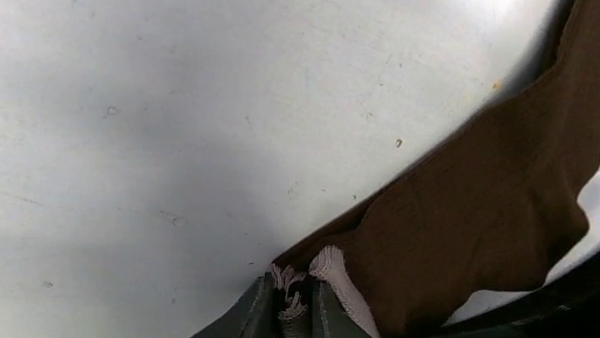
How far does the hand need to go straight ahead to be even with the brown sock (meters)? Round it. Number only.
=> 0.04
